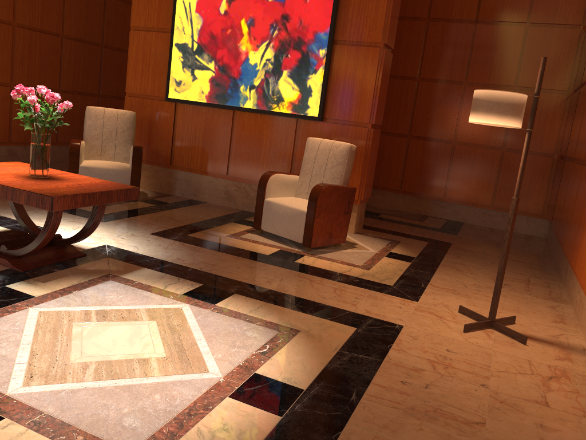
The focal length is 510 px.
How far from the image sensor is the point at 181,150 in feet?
20.0

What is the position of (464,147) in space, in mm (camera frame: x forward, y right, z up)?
(6913, 2337, 710)

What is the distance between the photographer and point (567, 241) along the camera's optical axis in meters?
4.34

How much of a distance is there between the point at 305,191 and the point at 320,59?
1418mm

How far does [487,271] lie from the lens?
455cm

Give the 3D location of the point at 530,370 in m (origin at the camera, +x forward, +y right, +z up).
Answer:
(2.65, 1.24, -0.89)

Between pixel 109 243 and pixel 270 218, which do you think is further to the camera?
pixel 270 218

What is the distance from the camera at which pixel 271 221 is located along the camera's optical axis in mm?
4683

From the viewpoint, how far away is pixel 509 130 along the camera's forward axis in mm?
6675

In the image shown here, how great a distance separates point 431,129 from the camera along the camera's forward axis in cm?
706

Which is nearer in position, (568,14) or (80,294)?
(80,294)

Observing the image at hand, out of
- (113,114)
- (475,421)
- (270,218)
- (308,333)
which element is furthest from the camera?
(113,114)

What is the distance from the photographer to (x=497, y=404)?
226 cm

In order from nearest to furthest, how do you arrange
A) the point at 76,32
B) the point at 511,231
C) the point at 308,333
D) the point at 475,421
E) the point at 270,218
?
the point at 475,421 < the point at 308,333 < the point at 511,231 < the point at 270,218 < the point at 76,32

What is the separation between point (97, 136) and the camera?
5731 millimetres

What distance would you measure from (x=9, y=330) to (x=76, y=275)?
82 centimetres

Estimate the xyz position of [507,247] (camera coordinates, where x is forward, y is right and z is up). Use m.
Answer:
(3.09, 1.31, -0.29)

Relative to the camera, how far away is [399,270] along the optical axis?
4.23m

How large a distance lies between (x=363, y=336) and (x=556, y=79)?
5161mm

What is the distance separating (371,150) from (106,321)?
3.43 metres

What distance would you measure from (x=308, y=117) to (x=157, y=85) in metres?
2.04

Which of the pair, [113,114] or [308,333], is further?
[113,114]

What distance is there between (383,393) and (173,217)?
333 centimetres
